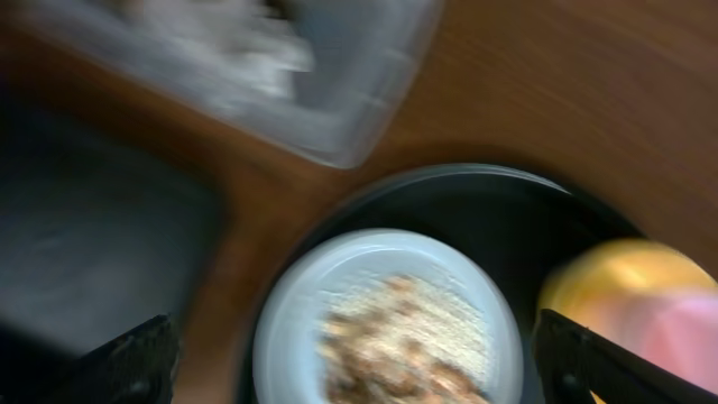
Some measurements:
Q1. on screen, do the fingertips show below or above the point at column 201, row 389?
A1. Above.

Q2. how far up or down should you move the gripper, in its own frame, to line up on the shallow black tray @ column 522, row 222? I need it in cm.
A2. 7 centimeters down.

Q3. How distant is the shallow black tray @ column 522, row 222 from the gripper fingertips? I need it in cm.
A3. 25 centimeters.

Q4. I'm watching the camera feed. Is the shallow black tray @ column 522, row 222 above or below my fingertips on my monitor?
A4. Above.

